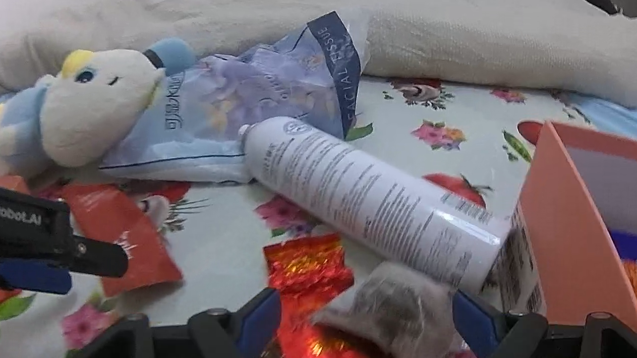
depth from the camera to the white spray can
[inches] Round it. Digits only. 9
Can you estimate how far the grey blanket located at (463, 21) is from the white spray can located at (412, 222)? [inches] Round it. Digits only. 15
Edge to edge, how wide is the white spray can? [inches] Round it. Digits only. 2
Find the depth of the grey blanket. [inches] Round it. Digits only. 19
